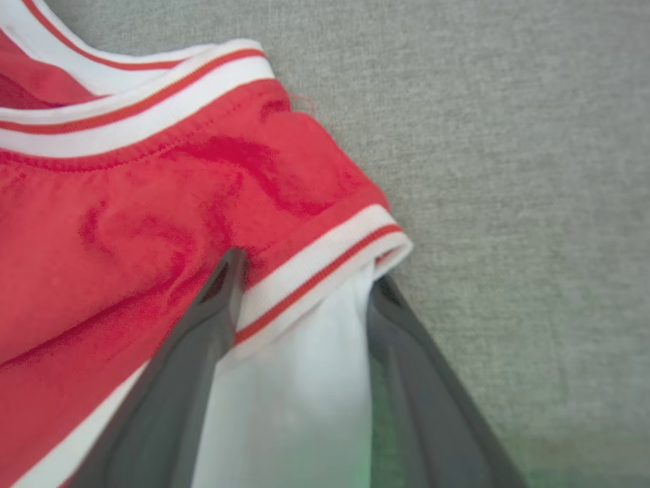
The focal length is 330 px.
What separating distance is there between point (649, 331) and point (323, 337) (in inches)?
3.25

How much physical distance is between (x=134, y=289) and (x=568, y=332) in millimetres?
120

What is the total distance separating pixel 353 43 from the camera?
112 millimetres

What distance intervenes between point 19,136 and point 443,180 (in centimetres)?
13.7

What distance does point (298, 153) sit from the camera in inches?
3.82

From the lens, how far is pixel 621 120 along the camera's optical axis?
9.6cm

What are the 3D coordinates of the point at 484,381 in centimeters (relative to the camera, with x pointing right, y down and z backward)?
(4.1, 3.5, -8.8)

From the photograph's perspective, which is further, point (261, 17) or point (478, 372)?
point (261, 17)

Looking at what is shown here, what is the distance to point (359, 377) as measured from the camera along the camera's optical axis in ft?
0.28

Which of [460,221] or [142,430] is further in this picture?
[460,221]

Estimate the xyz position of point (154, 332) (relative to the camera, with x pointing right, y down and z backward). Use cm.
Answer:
(-5.1, 2.6, -9.6)

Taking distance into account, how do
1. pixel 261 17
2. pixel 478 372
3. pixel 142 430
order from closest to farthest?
pixel 142 430, pixel 478 372, pixel 261 17

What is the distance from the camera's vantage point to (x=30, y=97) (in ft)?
0.36

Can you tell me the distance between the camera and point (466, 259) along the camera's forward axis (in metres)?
0.09

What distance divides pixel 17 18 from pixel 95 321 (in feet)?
0.40

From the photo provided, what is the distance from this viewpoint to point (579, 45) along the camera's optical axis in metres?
0.10

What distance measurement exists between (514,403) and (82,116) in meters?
0.15

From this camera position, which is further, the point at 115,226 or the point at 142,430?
the point at 115,226

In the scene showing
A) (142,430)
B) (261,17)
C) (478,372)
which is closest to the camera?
(142,430)

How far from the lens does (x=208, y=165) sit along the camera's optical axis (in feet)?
0.34

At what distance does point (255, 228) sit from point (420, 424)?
0.07 m

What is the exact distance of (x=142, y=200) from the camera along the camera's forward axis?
0.10 meters

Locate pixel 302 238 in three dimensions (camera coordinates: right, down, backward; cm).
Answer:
(-0.6, -0.2, -9.4)
